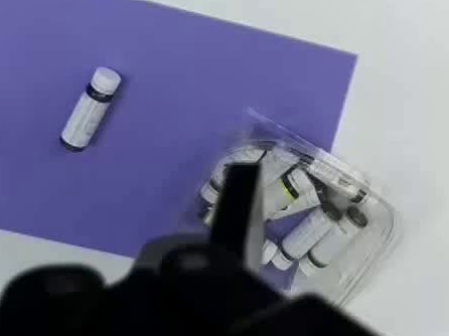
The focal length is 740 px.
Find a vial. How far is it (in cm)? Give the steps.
Position in the image: (106, 79)
Edge pixels: (70, 149), (110, 68)
Size in pixels = sqrt((110 - 70)^2 + (149 - 68)^2) = 90 px
Real size ≈ 8.2 cm
Depth = focal length * real size / size in pixels = 740 * 8.2 / 90 = 67.4 cm
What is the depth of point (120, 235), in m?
0.712
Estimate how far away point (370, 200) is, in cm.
68.0
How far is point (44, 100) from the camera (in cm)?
65.2
